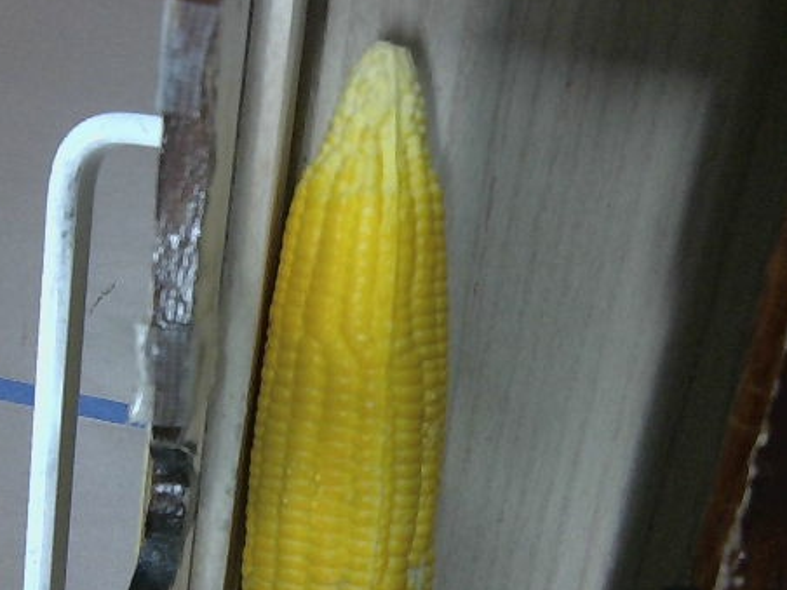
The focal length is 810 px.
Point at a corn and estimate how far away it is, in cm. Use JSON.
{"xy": [352, 406], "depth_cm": 16.1}
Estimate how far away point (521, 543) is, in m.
0.230
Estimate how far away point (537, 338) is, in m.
0.216
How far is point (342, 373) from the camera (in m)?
0.160
